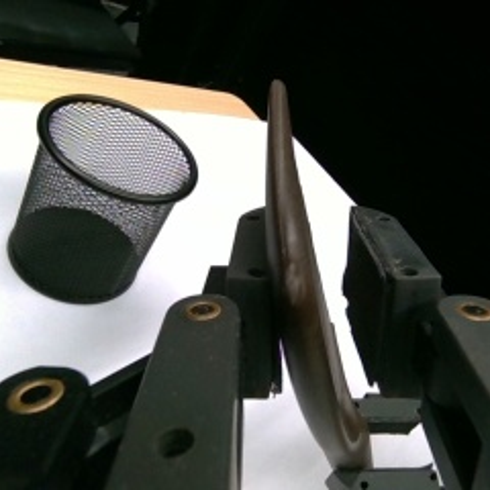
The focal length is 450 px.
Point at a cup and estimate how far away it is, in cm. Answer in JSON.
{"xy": [107, 205], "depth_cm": 22.9}
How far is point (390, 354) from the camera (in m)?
0.08
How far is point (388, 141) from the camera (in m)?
1.23
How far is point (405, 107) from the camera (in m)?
1.19
